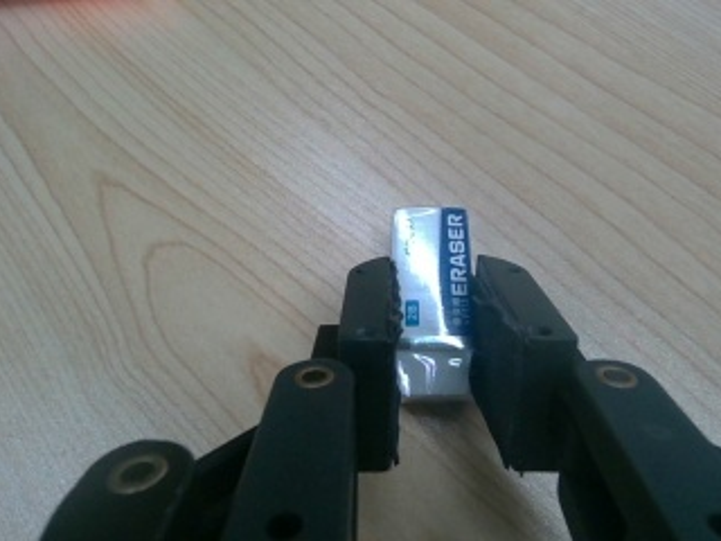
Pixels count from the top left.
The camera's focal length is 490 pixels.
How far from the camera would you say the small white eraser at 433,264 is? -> 9.0 cm
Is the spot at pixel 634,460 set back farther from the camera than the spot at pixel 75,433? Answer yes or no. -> no
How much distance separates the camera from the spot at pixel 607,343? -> 10.7 cm
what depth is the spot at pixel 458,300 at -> 8.8 cm
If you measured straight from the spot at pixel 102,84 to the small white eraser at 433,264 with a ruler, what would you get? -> 12.8 cm
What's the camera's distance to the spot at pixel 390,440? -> 7.5 cm
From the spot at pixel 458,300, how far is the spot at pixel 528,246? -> 4.1 cm
